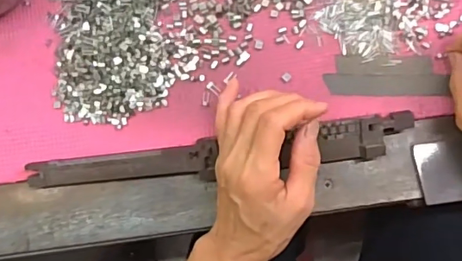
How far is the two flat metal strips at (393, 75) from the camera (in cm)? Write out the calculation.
Opposite edges: (322, 75), (448, 76)
Real span: about 10.5 cm
Span in the image = sqrt((448 - 322)^2 + (76 - 75)^2) = 126 px
Focal length: about 490 px
Depth = focal length * real span / span in the image = 490 * 10.5 / 126 = 40.8 cm
